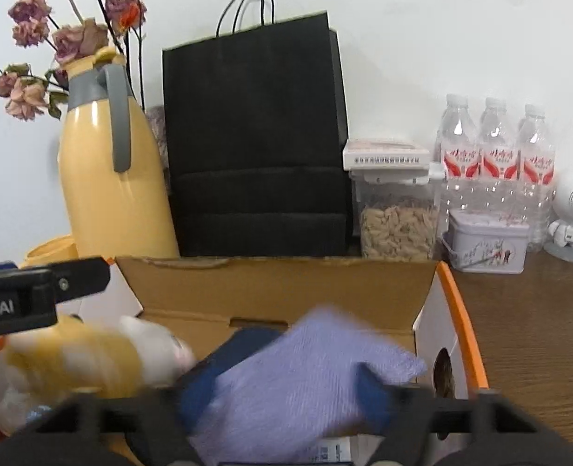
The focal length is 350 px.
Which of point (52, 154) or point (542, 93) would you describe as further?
point (52, 154)

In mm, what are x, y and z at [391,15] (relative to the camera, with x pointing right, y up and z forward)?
(156, 341, 438)

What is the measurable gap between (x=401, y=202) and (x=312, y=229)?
12.1 centimetres

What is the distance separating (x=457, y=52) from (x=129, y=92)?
46.5 centimetres

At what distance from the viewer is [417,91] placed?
469 mm

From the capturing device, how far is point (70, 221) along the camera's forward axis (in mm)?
391

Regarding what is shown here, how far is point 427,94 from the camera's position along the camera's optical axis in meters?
0.467

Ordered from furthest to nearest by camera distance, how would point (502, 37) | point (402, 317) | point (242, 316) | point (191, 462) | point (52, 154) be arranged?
point (52, 154)
point (502, 37)
point (242, 316)
point (402, 317)
point (191, 462)

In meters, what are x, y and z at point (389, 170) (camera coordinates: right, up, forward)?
(0.115, 0.073, 0.379)

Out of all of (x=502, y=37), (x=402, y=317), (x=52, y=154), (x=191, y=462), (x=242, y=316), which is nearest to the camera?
(x=191, y=462)

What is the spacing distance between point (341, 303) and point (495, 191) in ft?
1.023

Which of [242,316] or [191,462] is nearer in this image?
[191,462]

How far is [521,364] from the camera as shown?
0.736 feet

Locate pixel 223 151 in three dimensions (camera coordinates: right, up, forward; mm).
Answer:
(-87, 114, 466)

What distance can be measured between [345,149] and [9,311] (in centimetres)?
36.3

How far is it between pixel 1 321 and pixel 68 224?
31.39 inches

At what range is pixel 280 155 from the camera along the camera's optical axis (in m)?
0.442

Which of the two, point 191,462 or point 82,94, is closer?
point 191,462

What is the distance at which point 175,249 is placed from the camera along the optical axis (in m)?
0.456

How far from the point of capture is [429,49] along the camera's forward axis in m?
0.441

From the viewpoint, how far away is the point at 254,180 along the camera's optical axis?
46.3cm

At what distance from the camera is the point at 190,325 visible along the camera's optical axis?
32.8 cm

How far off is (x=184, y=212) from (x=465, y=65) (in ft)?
1.588
